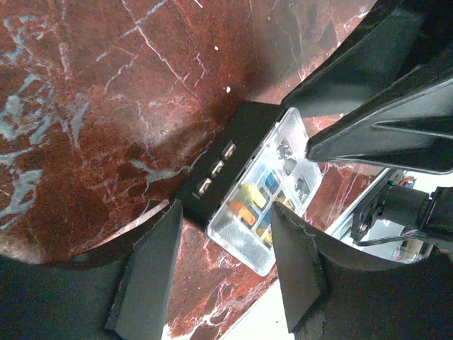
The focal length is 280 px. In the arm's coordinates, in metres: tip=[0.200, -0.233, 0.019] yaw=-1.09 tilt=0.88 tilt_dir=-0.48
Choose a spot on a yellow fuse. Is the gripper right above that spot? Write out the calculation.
Yellow fuse: pixel (250, 189)
Going straight down, the gripper lands at: (215, 204)
Offset right in the picture ≈ 0.016 m
Offset up in the picture ≈ 0.007 m
Picture right, in the arm's axes = (cos(yaw), sin(yaw)) = (cos(-1.09), sin(-1.09)) = (0.462, -0.887)
Picture up, in the arm's axes = (-sin(yaw), cos(yaw)) = (0.887, 0.462)
Move = offset right × picture right + offset up × picture up = 0.016 × (0.462, -0.887) + 0.007 × (0.887, 0.462) = (0.014, -0.011) m
Target = tip + move = (0.200, -0.233) + (0.014, -0.011) = (0.214, -0.244) m
Length of the move = √(0.014² + (-0.011)²) = 0.018 m
Lined up (within 0.02 m)? 0.018 < 0.02, so yes
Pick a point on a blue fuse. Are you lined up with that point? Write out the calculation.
Blue fuse: pixel (271, 182)
Going straight down, the gripper lands at: (215, 204)
Offset right in the picture ≈ 0.033 m
Offset up in the picture ≈ 0.005 m
Picture right, in the arm's axes = (cos(yaw), sin(yaw)) = (cos(-1.09), sin(-1.09)) = (0.462, -0.887)
Picture up, in the arm's axes = (-sin(yaw), cos(yaw)) = (0.887, 0.462)
Move = offset right × picture right + offset up × picture up = 0.033 × (0.462, -0.887) + 0.005 × (0.887, 0.462) = (0.020, -0.027) m
Target = tip + move = (0.200, -0.233) + (0.020, -0.027) = (0.220, -0.260) m
Length of the move = √(0.020² + (-0.027)²) = 0.034 m
Lined up (within 0.02 m)? 0.034 ≥ 0.02, so no
